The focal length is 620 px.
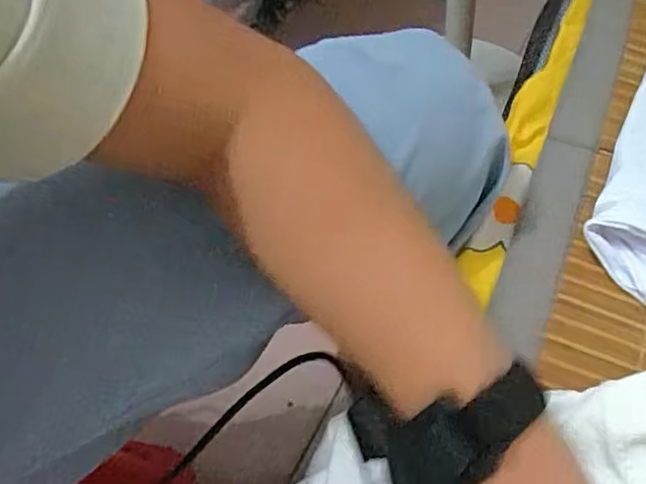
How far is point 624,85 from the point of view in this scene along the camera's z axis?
43.2 centimetres

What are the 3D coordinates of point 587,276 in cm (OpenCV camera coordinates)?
(15.9, 2.1, 35.0)

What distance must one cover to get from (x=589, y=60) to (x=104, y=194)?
0.35 metres

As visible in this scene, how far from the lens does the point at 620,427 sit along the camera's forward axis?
0.929 feet

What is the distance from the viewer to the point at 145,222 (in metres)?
0.34

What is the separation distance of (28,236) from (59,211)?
18 mm

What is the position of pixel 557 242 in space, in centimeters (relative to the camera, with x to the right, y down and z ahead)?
(14.7, 0.1, 36.6)

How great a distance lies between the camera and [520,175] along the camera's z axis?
40.0cm

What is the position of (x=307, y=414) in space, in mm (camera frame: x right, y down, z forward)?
(-10, 190, 710)

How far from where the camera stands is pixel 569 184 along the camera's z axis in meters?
0.39

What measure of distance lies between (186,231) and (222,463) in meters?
0.43

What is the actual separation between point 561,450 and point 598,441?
48mm

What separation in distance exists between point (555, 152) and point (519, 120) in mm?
35

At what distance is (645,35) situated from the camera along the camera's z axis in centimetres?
46.5

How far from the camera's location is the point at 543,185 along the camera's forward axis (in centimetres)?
39.5

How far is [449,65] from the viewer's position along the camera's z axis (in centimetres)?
31.6

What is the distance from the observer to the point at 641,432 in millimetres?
279

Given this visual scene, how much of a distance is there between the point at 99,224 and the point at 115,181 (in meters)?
0.02
